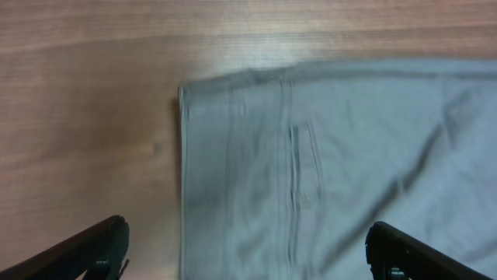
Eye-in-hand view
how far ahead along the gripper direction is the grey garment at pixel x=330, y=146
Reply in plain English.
Close to 0.136m.

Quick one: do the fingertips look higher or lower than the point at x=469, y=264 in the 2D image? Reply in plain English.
The fingertips are higher in the 2D image.

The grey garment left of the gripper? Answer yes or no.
no

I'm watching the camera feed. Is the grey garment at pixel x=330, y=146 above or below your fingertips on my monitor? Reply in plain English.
In the photo, the grey garment at pixel x=330, y=146 is above the fingertips.

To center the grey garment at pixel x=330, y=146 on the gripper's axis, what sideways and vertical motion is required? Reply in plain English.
It's 0.075m right and 0.035m down.

